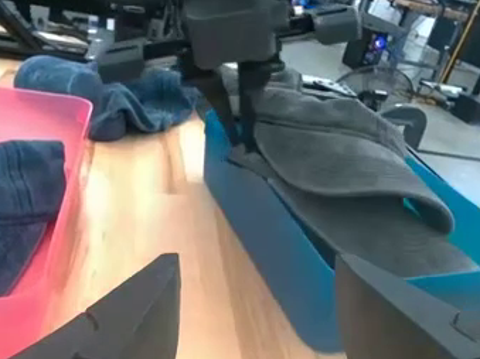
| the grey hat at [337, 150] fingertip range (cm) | 23 |
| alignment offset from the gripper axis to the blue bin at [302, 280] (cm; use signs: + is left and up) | (-4, -9) |
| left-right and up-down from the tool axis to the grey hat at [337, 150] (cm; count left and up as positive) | (-7, -3) |
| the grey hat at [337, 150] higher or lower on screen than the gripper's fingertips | higher |
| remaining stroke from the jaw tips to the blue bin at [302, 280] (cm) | 15 |
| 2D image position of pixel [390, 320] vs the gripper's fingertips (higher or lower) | lower |
